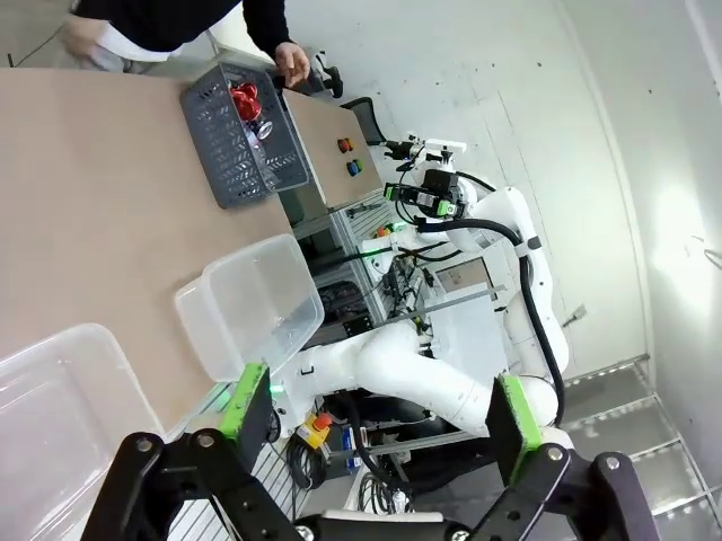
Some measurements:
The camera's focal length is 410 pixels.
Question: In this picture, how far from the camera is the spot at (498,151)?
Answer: 8.0 ft

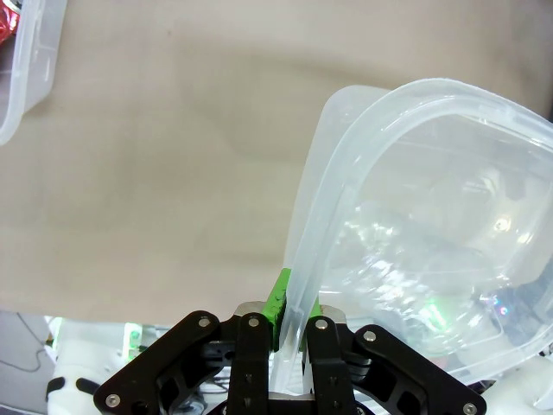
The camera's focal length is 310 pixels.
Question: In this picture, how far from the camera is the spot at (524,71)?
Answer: 1.0 ft

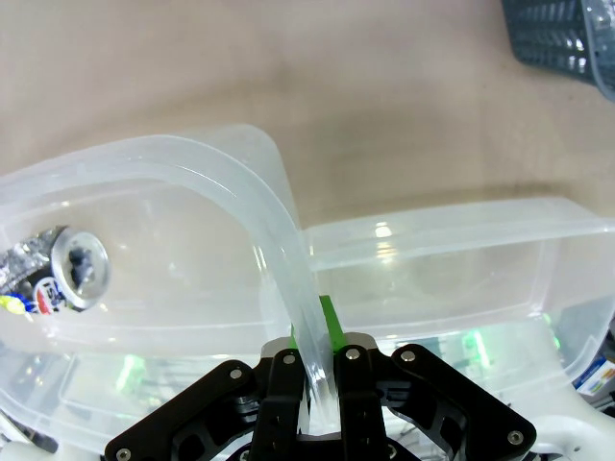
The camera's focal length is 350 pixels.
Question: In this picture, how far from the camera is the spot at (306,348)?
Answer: 0.4 ft

